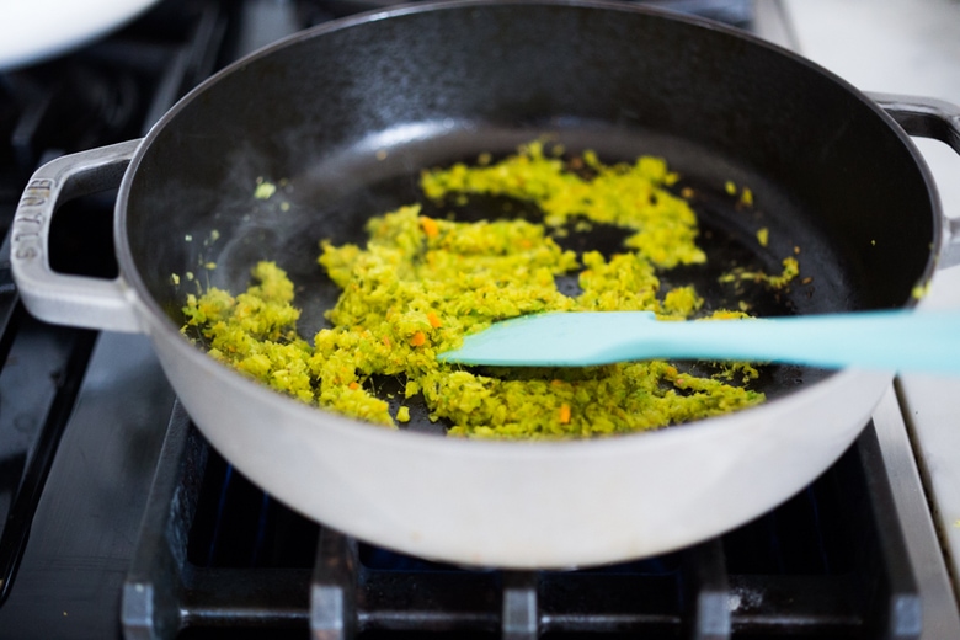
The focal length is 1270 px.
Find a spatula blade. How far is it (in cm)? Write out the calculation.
Position in the image: (554, 339)
Opposite edges: (438, 356), (655, 319)
Span in pixels = sqrt((655 - 438)^2 + (356 - 319)^2) = 220 px
Real span: about 8.4 cm
Depth = focal length * real span / span in pixels = 1270 * 8.4 / 220 = 48.5 cm
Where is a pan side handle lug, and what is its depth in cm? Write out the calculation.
Position in the image: (35, 244)
Opposite edges: (67, 155), (72, 325)
Span in pixels = sqrt((72 - 67)^2 + (325 - 155)^2) = 170 px
Real span: about 5.8 cm
Depth = focal length * real span / span in pixels = 1270 * 5.8 / 170 = 43.3 cm
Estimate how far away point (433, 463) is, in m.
0.38
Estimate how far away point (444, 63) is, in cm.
65.0
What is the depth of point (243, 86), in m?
0.59
